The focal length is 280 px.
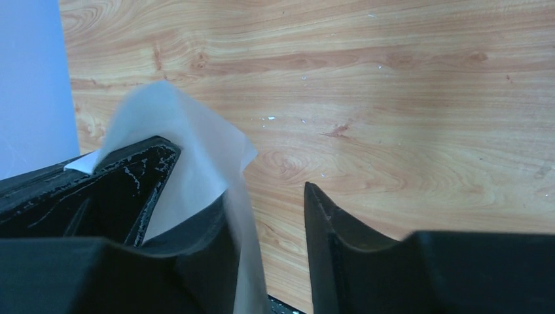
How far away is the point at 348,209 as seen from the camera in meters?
0.257

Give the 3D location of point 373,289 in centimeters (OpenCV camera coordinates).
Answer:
(1.8, 2.5, 5.2)

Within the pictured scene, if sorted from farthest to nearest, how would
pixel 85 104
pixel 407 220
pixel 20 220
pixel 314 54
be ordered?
pixel 85 104, pixel 314 54, pixel 407 220, pixel 20 220

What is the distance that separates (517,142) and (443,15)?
9.8 cm

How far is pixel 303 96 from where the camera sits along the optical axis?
10.44 inches

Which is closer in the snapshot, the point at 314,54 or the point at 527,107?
the point at 527,107

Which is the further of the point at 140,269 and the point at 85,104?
the point at 85,104

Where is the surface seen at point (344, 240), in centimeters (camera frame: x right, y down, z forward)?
(1.8, 2.2, 7.3)

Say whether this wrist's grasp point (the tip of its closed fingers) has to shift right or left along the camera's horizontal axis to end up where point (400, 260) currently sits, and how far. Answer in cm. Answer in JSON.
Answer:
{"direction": "right", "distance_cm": 2.5}

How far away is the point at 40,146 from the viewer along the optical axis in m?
0.582

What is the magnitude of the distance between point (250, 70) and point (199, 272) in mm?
261

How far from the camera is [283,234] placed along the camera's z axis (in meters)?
0.308

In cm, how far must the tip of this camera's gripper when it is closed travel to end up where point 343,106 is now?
13.0

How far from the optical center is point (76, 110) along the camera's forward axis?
0.583 meters

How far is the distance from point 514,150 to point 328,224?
6.66 inches

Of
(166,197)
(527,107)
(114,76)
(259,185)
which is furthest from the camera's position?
(114,76)

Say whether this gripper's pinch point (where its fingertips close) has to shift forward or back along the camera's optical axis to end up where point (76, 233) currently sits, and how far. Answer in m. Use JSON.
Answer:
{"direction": "back", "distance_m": 0.051}

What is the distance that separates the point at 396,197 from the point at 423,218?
2.5cm

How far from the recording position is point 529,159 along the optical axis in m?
0.177

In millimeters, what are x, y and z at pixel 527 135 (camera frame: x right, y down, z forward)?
(160, -13, 176)

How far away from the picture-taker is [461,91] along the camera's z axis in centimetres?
19.2

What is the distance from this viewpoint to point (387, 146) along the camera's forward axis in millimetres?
228

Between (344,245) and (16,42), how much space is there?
0.731m

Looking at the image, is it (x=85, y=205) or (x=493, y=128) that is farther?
(x=493, y=128)

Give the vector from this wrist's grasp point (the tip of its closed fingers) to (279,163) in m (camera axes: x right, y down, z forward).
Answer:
(0.011, -0.009, 0.145)

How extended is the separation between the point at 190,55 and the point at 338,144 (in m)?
0.220

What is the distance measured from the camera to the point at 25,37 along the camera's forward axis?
0.542 metres
